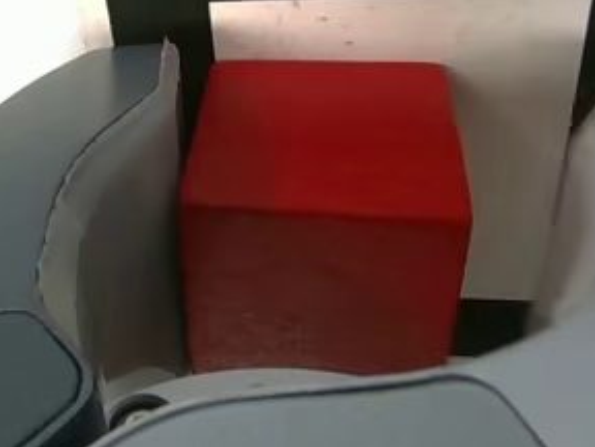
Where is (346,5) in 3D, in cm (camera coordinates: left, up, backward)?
(-0.8, 3.6, -13.4)

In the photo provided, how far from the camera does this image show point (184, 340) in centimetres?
13.3

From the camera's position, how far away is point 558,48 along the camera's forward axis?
13.9 cm

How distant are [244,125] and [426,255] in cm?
3.4

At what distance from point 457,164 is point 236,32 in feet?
0.148

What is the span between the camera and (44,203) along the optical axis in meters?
0.086

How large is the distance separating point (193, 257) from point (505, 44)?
0.209ft

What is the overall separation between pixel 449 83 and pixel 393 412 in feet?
0.298

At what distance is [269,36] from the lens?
5.45 inches

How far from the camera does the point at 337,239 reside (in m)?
0.114

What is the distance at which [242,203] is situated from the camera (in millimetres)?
113

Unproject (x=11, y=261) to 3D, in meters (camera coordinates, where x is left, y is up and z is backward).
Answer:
(0.029, -0.004, -0.079)

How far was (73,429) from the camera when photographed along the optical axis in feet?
0.220

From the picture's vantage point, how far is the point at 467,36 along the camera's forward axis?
5.41 inches

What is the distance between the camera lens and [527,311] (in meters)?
0.177

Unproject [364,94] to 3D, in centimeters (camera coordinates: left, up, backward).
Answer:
(-1.1, 2.1, -13.4)
